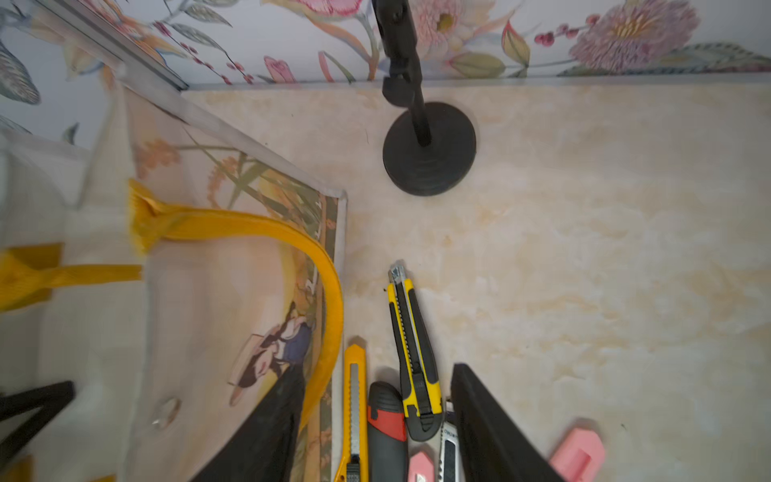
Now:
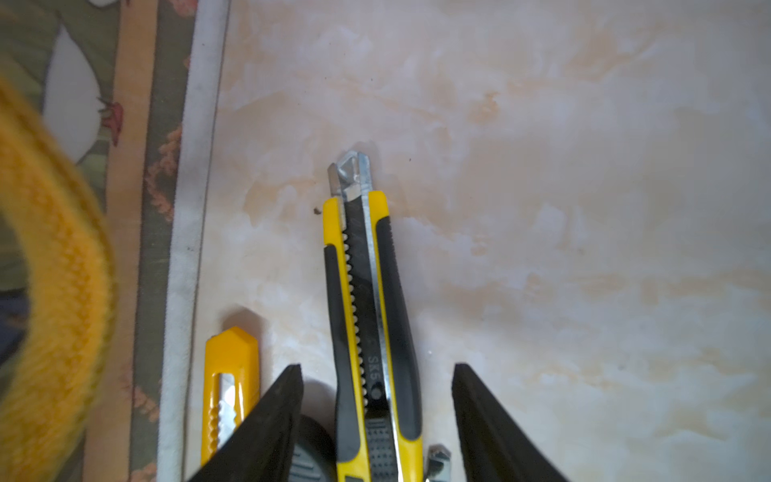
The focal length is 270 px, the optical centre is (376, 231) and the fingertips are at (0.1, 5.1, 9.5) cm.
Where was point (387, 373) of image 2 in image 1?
[420, 357]
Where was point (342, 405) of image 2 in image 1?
[402, 371]
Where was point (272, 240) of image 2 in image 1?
[367, 304]
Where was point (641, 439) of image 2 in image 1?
[545, 383]
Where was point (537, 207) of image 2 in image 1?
[474, 278]
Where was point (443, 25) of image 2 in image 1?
[425, 212]
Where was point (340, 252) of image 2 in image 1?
[395, 305]
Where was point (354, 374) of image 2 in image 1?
[406, 361]
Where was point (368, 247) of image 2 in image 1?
[406, 302]
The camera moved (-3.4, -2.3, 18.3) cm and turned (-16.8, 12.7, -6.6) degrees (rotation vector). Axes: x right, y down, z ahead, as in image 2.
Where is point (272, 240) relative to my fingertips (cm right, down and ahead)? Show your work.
Match in image 1: (367, 304)
Lens distortion: small
With the camera's turn undone = (367, 304) rotated by (16.8, -12.7, 6.6) degrees = (303, 219)
Parallax in x = 303 − 272 = 31 px
Pixels from centre = 303 − 376 = -73 px
Depth = (focal length × move right − pixels from centre × move ahead) / parallax = (270 × (-3.4) − (-73) × 18.3) / 31 = (-918 − (-1335.9)) / 31 = 417.9 / 31 = 13.5 cm
Right of the camera = (x − centre x) × depth / focal length = (272 − 376) × 13.5 / 270 = -5.2 cm
Down from the camera = (y − centre y) × depth / focal length = (240 − 231) × 13.5 / 270 = 0.5 cm
From the fingertips = (right, down, depth) − fingertips = (-5.2, 0.5, 13.5) − (0.1, 5.1, 9.5) = (-5.3, -4.6, 4.0) cm
Is that point where the fingertips would close? no
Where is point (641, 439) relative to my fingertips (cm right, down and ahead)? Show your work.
Match in image 1: (545, 383)
Lens distortion: small
With the camera's turn undone = (545, 383) rotated by (16.8, -12.7, 6.6) degrees = (447, 294)
Parallax in x = 447 − 641 = -194 px
Pixels from centre = 447 − 376 = 71 px
Depth = (focal length × move right − pixels from centre × move ahead) / parallax = (270 × (-3.4) − 71 × 18.3) / (-194) = (-918 − 1299.3) / (-194) = -2217.3 / (-194) = 11.4 cm
Right of the camera ≈ 11.2 cm
Down from the camera ≈ 8.2 cm
From the fingertips = (right, down, depth) − fingertips = (11.2, 8.2, 11.4) − (0.1, 5.1, 9.5) = (11.1, 3.1, 1.9) cm
Is that point where the fingertips would close? no
